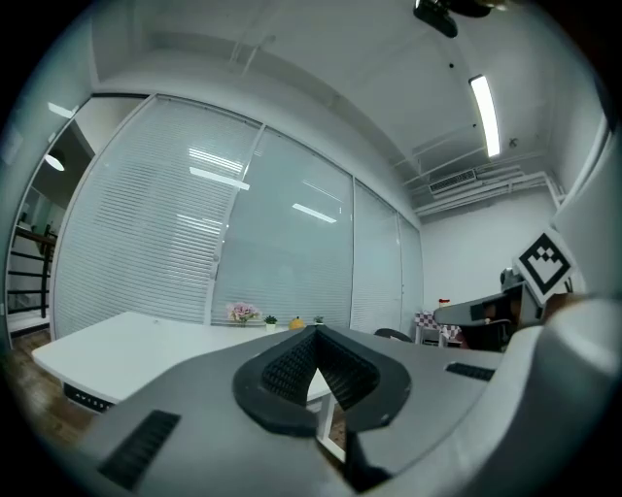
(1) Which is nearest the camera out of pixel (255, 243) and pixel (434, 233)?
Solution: pixel (255, 243)
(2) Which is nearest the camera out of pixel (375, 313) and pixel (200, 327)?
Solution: pixel (200, 327)
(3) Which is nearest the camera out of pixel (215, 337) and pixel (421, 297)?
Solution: pixel (215, 337)
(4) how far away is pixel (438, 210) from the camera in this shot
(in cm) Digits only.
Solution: 230
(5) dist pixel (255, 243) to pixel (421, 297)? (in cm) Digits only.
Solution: 289
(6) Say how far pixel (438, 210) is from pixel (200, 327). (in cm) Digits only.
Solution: 368
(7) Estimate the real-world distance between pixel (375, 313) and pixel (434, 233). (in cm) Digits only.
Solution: 238
